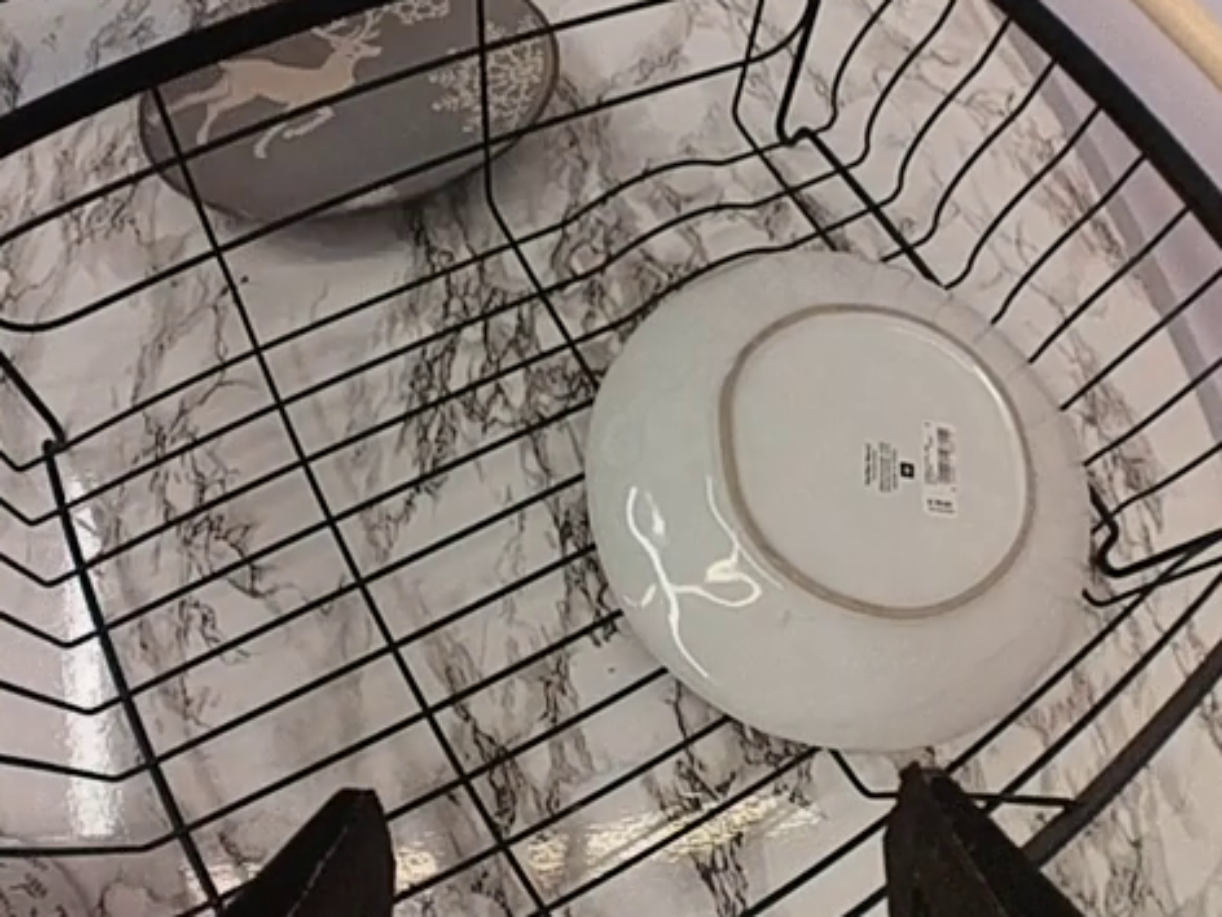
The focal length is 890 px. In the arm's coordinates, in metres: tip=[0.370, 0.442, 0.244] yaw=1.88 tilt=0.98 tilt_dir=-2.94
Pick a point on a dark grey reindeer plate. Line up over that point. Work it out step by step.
Dark grey reindeer plate: pixel (293, 154)
Spot straight below the gripper: (537, 834)
Error right in the image: about -0.131 m
Error up in the image: about 0.295 m
Image right, in the arm's axes = (cos(yaw), sin(yaw)) = (cos(1.88), sin(1.88)) = (-0.304, 0.953)
Image up, in the arm's axes = (-sin(yaw), cos(yaw)) = (-0.953, -0.304)
Move = error right * image right + error up * image up = -0.131 * (-0.304, 0.953) + 0.295 * (-0.953, -0.304) = (-0.241, -0.215) m
Goal = tip + move = (0.370, 0.442) + (-0.241, -0.215) = (0.129, 0.227) m
Length of the move = sqrt((-0.241)^2 + (-0.215)^2) = 0.323 m
Lined up already (within 0.02 m)? 0.323 >= 0.02, so no
